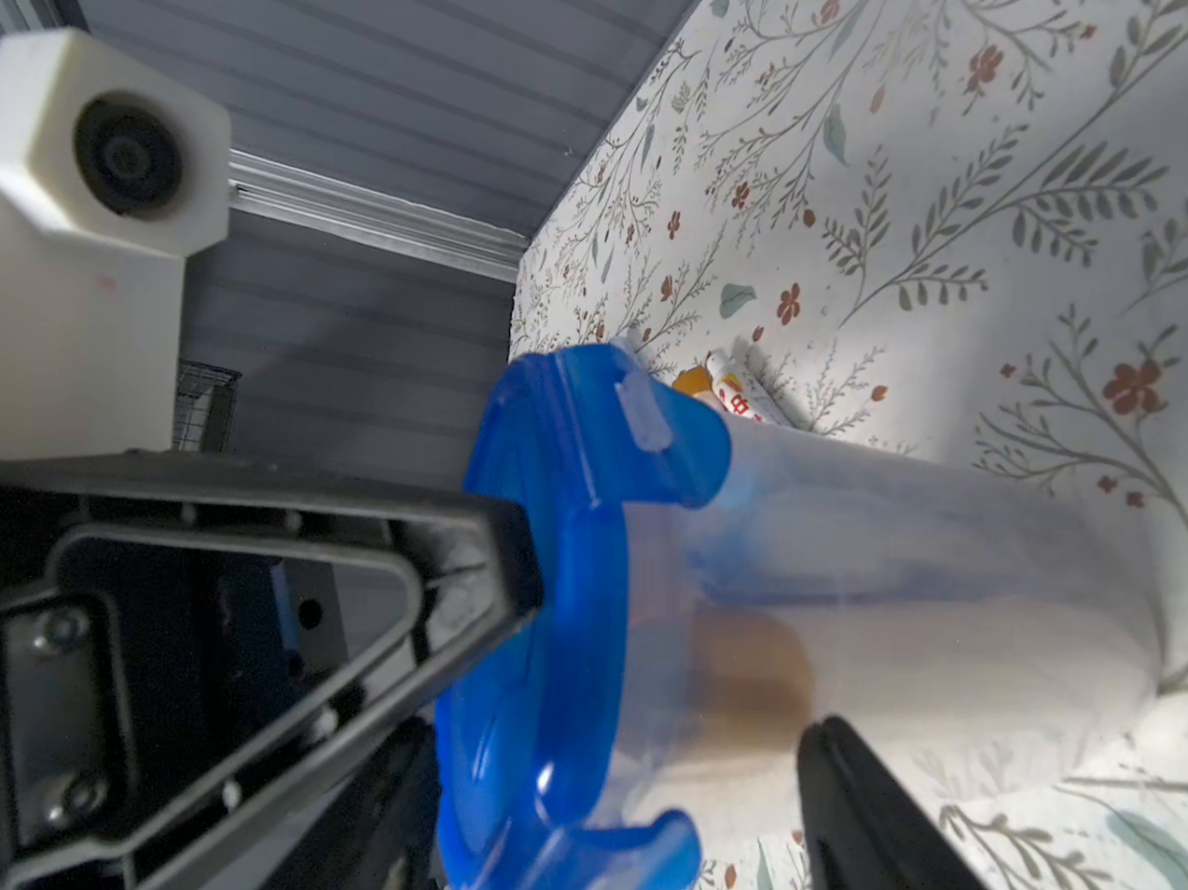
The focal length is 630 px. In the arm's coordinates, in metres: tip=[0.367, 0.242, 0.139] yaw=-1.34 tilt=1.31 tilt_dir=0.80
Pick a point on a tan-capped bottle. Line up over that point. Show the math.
Tan-capped bottle: pixel (750, 680)
Going straight down, the gripper lands at: (632, 752)
Gap right in the image ≈ 0.017 m
Gap up in the image ≈ 0.008 m
Image right, in the arm's axes = (cos(yaw), sin(yaw)) = (cos(-1.34), sin(-1.34)) = (0.229, -0.973)
Image up, in the arm's axes = (-sin(yaw), cos(yaw)) = (0.973, 0.229)
Move = gap right × image right + gap up × image up = 0.017 × (0.229, -0.973) + 0.008 × (0.973, 0.229) = (0.012, -0.015) m
Goal = tip + move = (0.367, 0.242) + (0.012, -0.015) = (0.379, 0.227) m
Length of the move = √(0.012² + (-0.015)²) = 0.019 m
Lined up already (within 0.02 m)? 0.019 < 0.02, so yes
